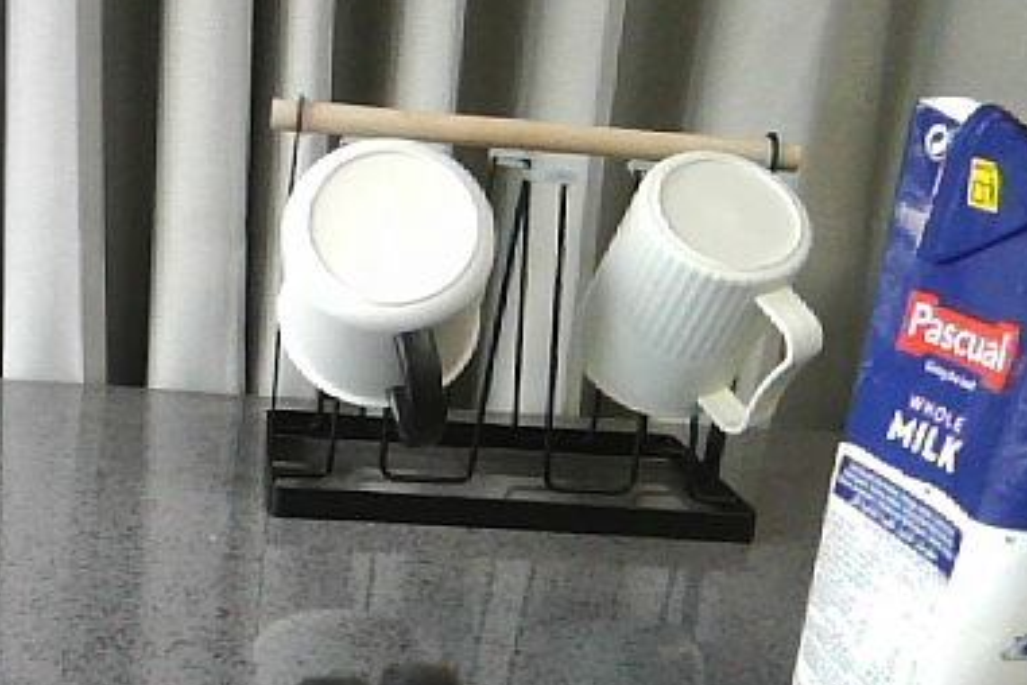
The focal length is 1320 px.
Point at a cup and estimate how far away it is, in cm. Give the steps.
Location: (712, 238)
Endpoints: (654, 416), (775, 175)
Size in the image = √((775 - 654)² + (416 - 175)²) = 270 px
True size ≈ 11.5 cm
Depth = focal length × true size / size in the image = 1320 × 11.5 / 270 = 56.2 cm
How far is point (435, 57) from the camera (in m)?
0.715
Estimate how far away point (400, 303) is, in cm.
51.1
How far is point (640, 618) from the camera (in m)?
0.508
